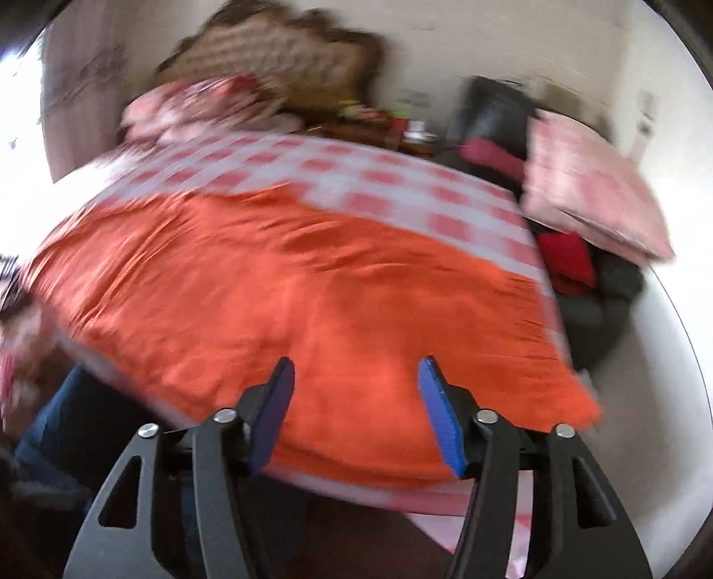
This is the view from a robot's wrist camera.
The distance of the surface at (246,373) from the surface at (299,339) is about 42 millimeters.
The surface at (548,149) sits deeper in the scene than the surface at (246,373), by 537 millimeters.
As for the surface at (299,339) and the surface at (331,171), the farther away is the surface at (331,171).
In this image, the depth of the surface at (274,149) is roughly 491 millimeters.
